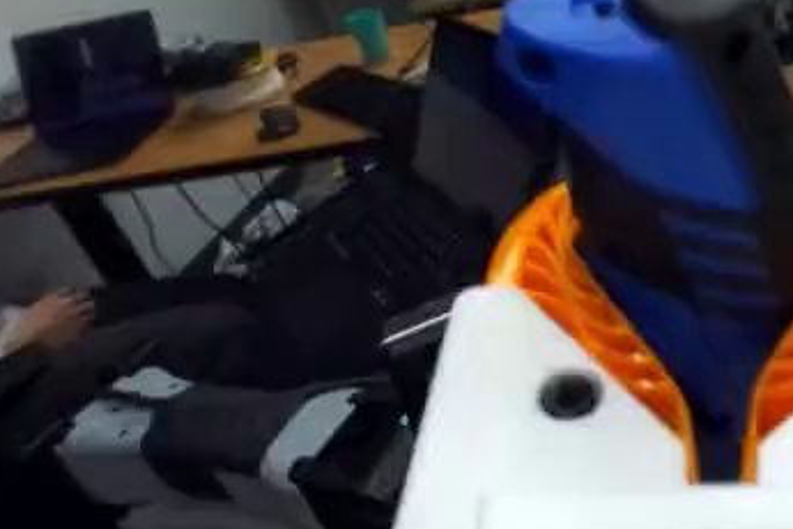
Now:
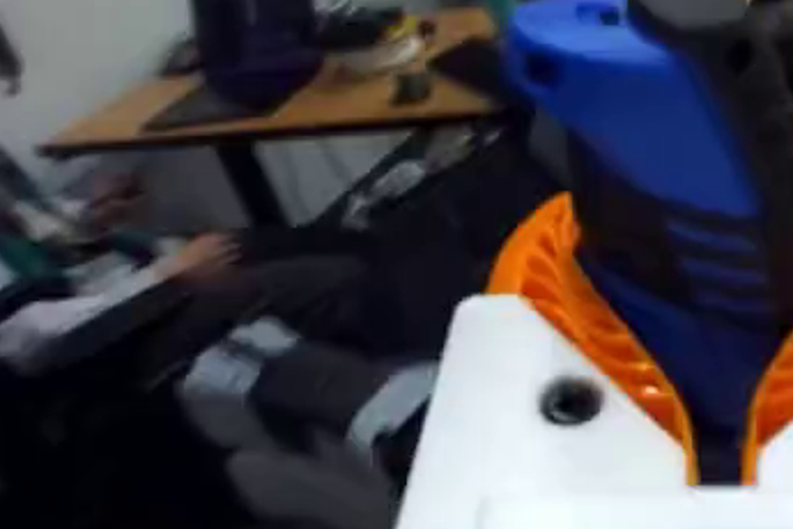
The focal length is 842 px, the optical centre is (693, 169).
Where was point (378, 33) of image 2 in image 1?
[234, 69]
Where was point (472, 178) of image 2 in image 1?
[356, 207]
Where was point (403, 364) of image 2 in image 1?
[310, 394]
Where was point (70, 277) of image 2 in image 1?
out of view
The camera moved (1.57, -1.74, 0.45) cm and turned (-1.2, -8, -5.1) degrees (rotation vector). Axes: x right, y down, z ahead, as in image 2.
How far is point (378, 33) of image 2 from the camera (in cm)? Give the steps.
Match in image 1: (234, 69)
Lens distortion: small
Corrected for the turn = (234, 69) rotated by (1.2, 8, 5.1) degrees = (386, 25)
Shift in x = 386 - 378 = 8 px, too small to triangulate
Estimated depth ≈ 187.6 cm
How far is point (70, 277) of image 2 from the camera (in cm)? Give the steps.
Match in image 1: out of view, so can't triangulate
Estimated depth ≈ 148.4 cm
